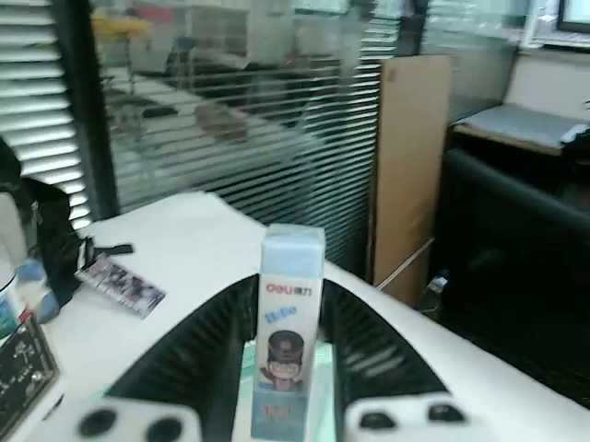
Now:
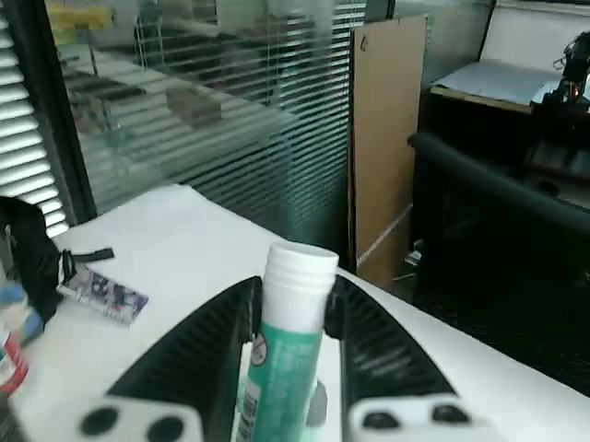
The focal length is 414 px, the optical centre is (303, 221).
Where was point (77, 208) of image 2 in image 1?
[102, 205]
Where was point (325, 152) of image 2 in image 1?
[348, 178]
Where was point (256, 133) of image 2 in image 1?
[282, 151]
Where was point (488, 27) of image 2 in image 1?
[511, 73]
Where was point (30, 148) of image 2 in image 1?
[66, 141]
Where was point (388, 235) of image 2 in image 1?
[408, 266]
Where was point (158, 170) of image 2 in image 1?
[183, 179]
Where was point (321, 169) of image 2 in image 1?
[342, 195]
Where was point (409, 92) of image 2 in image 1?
[434, 127]
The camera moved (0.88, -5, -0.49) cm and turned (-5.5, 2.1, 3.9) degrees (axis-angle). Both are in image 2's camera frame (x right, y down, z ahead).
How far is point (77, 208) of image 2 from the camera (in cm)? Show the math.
Match in image 1: (102, 205)
Lens distortion: small
With the camera's turn undone = (102, 205) rotated by (5.5, -2.1, -3.9) degrees = (79, 179)
Shift in y = 179 - 208 = -29 px
Pixels from centre = 179 - 221 = -42 px
Depth = (focal length * move down - pixels from centre * move ahead) / shift = (414 * (-5) - (-42) * (-0.49)) / (-29) = (-2070 - 20.58) / (-29) = -2090.58 / (-29) = 72.1 cm
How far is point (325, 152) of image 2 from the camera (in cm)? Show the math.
Match in image 1: (348, 178)
Lens distortion: small
With the camera's turn undone = (348, 178) rotated by (5.5, -2.1, -3.9) degrees = (329, 135)
Shift in y = 135 - 152 = -17 px
Pixels from centre = 135 - 221 = -86 px
Depth = (focal length * move down - pixels from centre * move ahead) / shift = (414 * (-5) - (-86) * (-0.49)) / (-17) = (-2070 - 42.14) / (-17) = -2112.14 / (-17) = 124.2 cm
